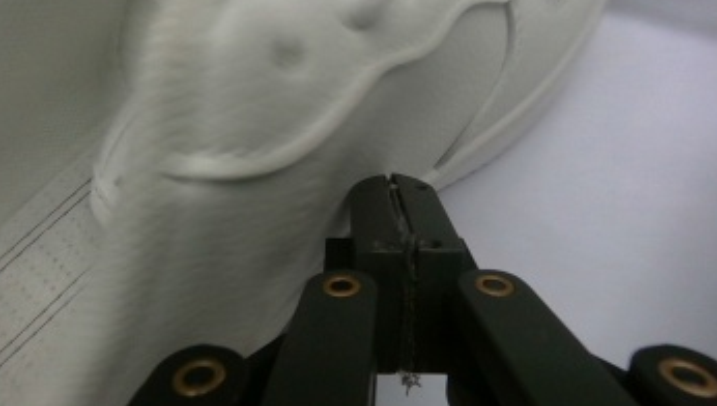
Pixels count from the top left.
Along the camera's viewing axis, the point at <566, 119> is 17.1 cm out.
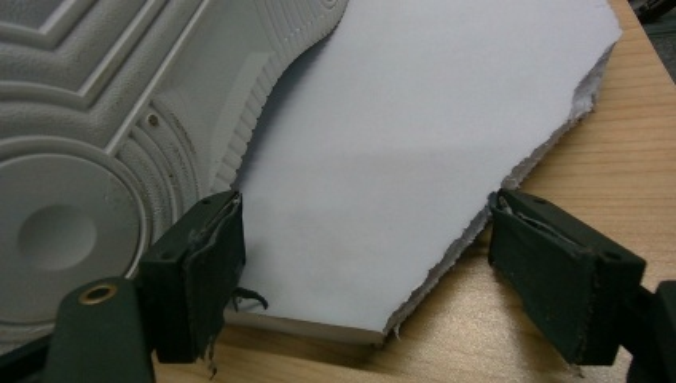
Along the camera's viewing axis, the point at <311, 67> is 15.9 cm out.
